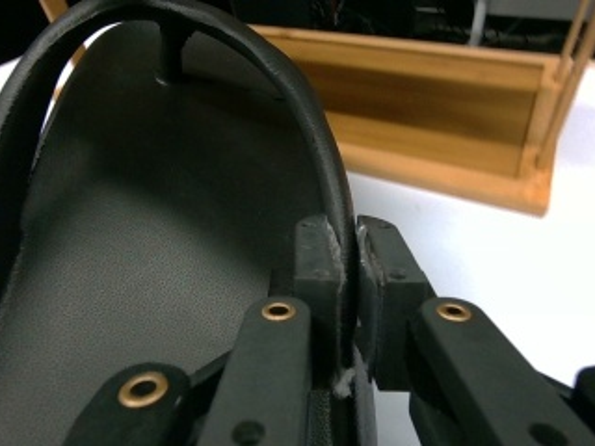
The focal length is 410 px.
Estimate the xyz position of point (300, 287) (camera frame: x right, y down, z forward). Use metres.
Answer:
(0.001, 0.012, 0.076)

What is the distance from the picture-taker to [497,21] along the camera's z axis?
69.80 inches

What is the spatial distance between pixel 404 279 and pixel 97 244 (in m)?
0.133

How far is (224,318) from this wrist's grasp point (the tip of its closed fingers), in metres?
0.046

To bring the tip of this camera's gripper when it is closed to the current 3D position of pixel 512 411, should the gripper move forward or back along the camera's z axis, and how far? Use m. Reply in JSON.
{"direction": "back", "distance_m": 0.064}

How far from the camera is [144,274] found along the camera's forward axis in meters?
0.149

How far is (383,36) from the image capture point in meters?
1.988

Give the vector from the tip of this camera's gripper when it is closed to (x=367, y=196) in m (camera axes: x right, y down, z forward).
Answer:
(0.035, -0.024, 0.155)

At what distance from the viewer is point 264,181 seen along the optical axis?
0.528 ft

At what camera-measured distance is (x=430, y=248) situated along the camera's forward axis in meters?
0.230

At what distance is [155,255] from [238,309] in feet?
0.148

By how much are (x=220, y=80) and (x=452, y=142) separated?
0.606 ft

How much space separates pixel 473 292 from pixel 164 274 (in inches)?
5.96

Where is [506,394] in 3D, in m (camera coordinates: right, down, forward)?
(0.027, 0.022, 0.051)

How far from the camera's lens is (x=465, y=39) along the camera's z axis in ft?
6.414

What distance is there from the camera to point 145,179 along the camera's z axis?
0.170 m

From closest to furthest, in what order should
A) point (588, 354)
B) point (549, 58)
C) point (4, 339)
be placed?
point (4, 339) → point (588, 354) → point (549, 58)

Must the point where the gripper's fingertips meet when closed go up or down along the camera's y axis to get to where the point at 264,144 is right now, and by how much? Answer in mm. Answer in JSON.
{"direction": "up", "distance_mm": 39}

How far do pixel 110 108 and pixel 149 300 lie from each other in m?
0.096

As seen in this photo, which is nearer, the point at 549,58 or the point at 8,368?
the point at 8,368

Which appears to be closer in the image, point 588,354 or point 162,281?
point 162,281

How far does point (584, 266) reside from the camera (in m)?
0.210

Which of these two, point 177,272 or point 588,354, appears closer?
point 177,272

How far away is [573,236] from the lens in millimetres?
225

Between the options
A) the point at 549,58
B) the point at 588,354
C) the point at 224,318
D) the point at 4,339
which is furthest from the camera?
the point at 549,58

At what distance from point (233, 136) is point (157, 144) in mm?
34

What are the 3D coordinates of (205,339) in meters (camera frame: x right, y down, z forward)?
(-0.029, 0.036, 0.127)
